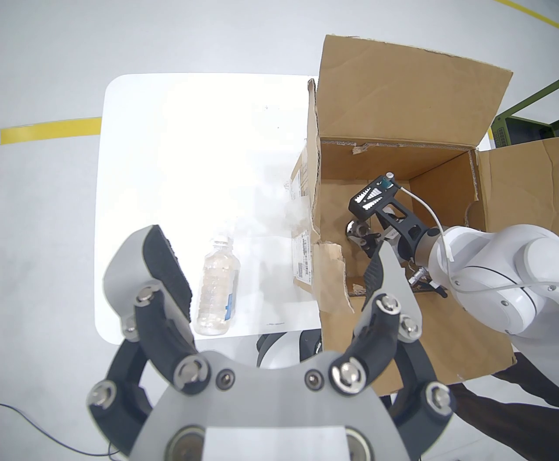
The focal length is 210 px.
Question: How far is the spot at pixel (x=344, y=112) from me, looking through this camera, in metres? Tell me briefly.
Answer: Close to 0.271 metres.

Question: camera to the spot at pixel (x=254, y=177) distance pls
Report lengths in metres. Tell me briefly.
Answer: Looks like 0.430 metres.

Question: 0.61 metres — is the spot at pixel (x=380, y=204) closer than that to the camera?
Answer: Yes.

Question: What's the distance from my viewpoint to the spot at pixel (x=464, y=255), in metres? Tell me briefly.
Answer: It's roughly 0.234 metres from the lens.

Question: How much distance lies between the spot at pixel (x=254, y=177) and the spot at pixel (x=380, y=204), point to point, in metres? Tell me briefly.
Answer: They're about 0.246 metres apart.

